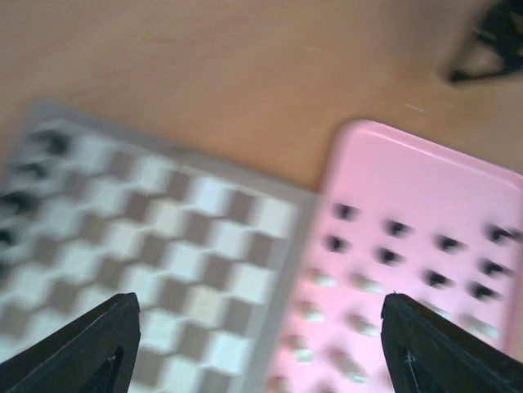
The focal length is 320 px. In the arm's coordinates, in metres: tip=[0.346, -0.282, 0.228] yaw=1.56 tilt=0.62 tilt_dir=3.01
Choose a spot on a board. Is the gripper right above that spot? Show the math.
Board: pixel (113, 209)
Where the gripper would land: (242, 275)
Offset right in the image ≈ -0.116 m
Offset up in the image ≈ 0.057 m
Image right, in the arm's axes = (cos(yaw), sin(yaw)) = (cos(1.56), sin(1.56)) = (0.011, 1.000)
Image up, in the arm's axes = (-sin(yaw), cos(yaw)) = (-1.000, 0.011)
Move = offset right × image right + offset up × image up = -0.116 × (0.011, 1.000) + 0.057 × (-1.000, 0.011) = (-0.058, -0.115) m
Target = tip + move = (0.346, -0.282) + (-0.058, -0.115) = (0.288, -0.397) m
Length of the move = √((-0.058)² + (-0.115)²) = 0.129 m
Lined up (within 0.02 m)? 0.129 ≥ 0.02, so no
